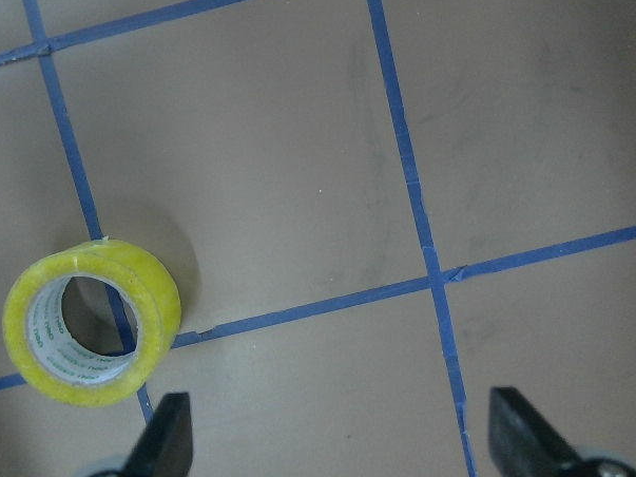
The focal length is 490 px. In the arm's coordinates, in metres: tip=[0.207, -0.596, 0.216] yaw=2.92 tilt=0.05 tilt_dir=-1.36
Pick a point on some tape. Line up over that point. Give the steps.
Tape: pixel (68, 371)
Spot straight below the gripper: (323, 280)
Gap right in the picture: about -0.187 m
Gap up in the picture: about -0.058 m
Picture right, in the arm's axes = (cos(yaw), sin(yaw)) = (cos(2.92), sin(2.92)) = (-0.976, 0.220)
Picture up, in the arm's axes = (-sin(yaw), cos(yaw)) = (-0.220, -0.976)
Move = gap right * picture right + gap up * picture up = -0.187 * (-0.976, 0.220) + (-0.058) * (-0.220, -0.976) = (0.195, 0.015) m
Target = tip + move = (0.207, -0.596) + (0.195, 0.015) = (0.402, -0.581) m
Length of the move = sqrt(0.195^2 + 0.015^2) = 0.196 m
Lined up before moving (within 0.02 m)? 0.196 >= 0.02, so no
